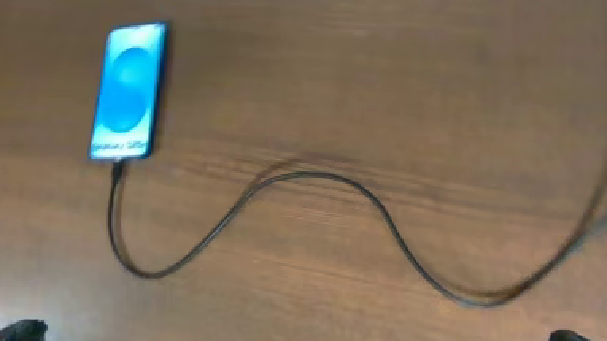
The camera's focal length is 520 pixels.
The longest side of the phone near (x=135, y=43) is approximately 15.5 centimeters.
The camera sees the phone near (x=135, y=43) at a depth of 58.6 centimeters.
